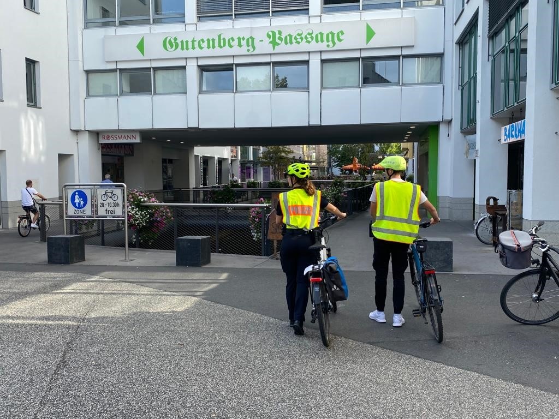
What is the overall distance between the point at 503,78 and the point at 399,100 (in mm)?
5925

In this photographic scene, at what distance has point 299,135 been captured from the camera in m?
24.3

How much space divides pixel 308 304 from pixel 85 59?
17705 millimetres

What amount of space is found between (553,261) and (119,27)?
19215mm

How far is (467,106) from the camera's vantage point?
16.6 metres

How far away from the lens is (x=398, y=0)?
18.5 m

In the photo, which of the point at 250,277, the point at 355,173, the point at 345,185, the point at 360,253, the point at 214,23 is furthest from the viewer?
the point at 355,173

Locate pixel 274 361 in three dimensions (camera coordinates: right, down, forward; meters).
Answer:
(-0.05, 1.36, 4.69)

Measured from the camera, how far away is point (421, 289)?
533 centimetres

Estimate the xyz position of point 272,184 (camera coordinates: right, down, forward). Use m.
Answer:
(-0.43, -1.59, 32.94)

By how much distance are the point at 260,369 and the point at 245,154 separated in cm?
5819

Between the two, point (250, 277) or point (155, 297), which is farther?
point (250, 277)

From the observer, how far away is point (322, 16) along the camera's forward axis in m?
19.0

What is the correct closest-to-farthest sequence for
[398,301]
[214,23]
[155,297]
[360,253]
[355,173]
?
[398,301]
[155,297]
[360,253]
[214,23]
[355,173]

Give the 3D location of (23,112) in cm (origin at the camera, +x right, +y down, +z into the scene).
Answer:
(-865, -330, 1778)

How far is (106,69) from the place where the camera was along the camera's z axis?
68.2 ft

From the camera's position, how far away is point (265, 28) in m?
19.2

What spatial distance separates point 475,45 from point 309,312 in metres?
12.3

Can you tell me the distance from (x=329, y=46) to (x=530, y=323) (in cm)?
1499

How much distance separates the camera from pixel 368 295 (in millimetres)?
7328

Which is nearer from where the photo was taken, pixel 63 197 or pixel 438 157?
pixel 63 197

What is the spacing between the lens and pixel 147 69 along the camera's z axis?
20578 mm
